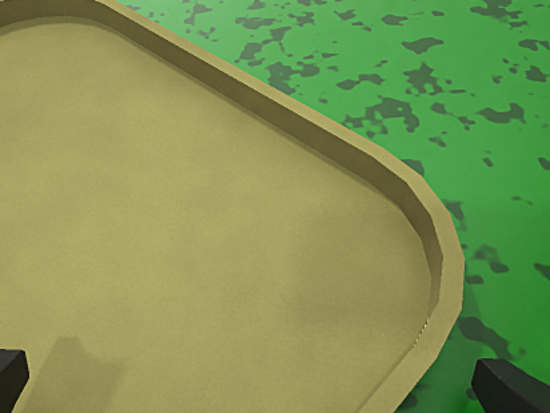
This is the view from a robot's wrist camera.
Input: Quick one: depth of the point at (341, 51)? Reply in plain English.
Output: The photo places the point at (341, 51) at a depth of 18.9 cm.
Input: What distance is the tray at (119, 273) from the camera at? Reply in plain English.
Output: The camera sees the tray at (119, 273) at a depth of 12.1 cm.
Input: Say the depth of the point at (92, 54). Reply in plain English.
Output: The point at (92, 54) appears at a camera distance of 18.6 cm.
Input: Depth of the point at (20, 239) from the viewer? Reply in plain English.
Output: Along the camera's viewing axis, the point at (20, 239) is 12.8 cm out.
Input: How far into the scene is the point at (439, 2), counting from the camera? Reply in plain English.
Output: The estimated depth of the point at (439, 2) from the camera is 21.1 cm.
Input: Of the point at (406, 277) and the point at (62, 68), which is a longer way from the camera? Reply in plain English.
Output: As for the point at (406, 277) and the point at (62, 68), the farther away is the point at (62, 68).
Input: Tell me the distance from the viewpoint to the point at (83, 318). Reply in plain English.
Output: Relative to the camera, the point at (83, 318) sits at a depth of 11.2 cm.
